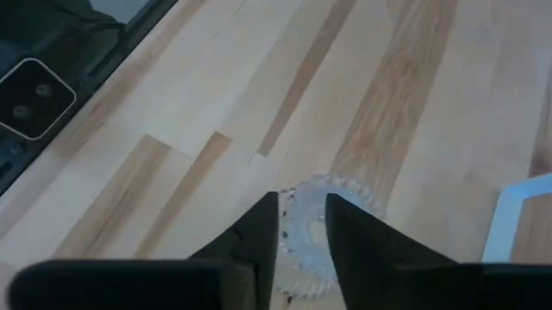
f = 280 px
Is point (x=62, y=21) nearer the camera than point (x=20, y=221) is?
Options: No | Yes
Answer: No
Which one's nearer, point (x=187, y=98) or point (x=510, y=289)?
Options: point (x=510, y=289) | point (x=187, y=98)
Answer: point (x=510, y=289)
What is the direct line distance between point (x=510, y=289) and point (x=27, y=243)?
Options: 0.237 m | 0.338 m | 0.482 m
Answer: 0.237 m
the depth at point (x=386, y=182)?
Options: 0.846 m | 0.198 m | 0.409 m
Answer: 0.198 m
